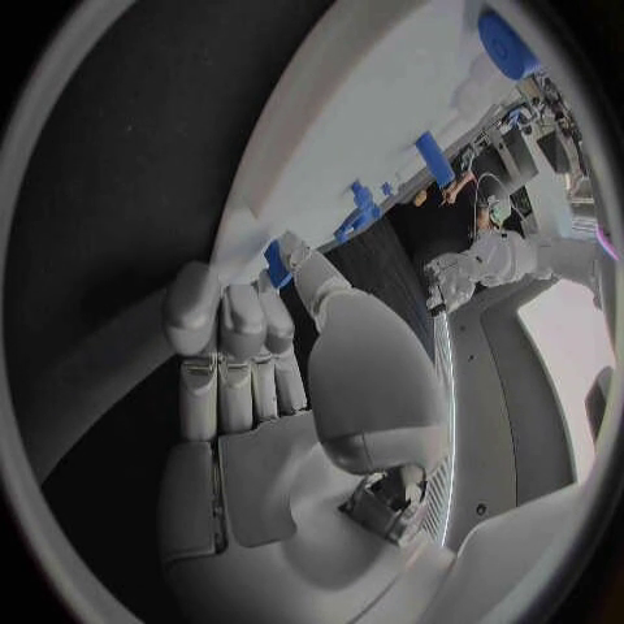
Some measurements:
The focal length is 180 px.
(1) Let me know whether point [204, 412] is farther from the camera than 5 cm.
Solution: Yes
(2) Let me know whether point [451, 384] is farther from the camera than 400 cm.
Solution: No
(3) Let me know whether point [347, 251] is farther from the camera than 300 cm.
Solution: No
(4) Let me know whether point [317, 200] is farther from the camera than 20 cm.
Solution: No
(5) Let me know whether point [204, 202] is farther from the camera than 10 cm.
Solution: No
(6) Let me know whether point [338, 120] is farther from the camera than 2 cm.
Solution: Yes
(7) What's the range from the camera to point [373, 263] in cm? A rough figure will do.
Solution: 143 cm
